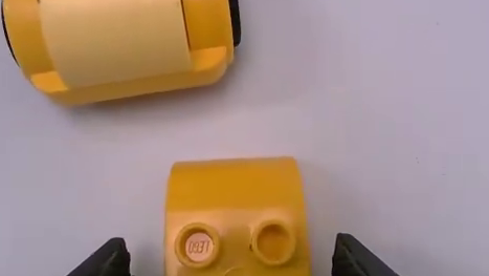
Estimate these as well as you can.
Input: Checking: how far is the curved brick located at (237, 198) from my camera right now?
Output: ~9.1 centimeters.
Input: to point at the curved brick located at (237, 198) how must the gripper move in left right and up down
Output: Right by 0.1 centimeters; up by 1.5 centimeters.
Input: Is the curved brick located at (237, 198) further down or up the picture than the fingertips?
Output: Up.
